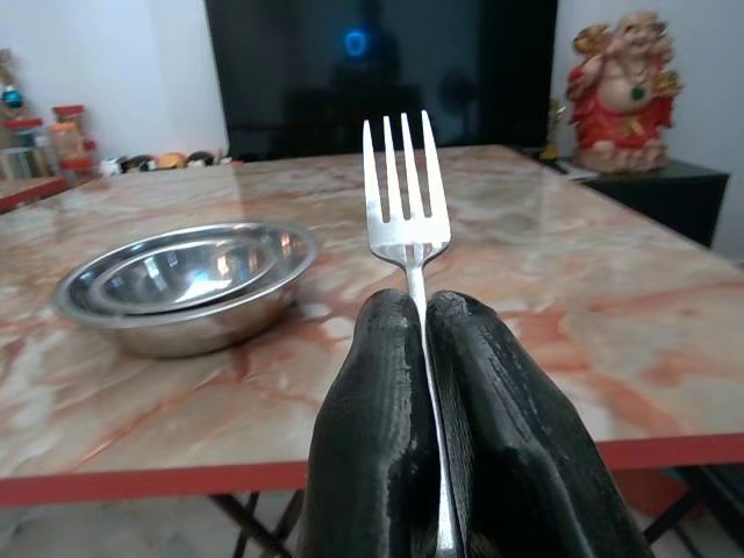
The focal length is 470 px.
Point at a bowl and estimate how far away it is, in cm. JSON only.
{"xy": [186, 286], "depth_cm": 32.8}
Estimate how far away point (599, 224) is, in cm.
47.8
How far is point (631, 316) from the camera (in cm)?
30.5
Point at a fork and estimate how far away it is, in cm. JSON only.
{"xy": [409, 235], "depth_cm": 12.9}
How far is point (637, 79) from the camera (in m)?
1.386
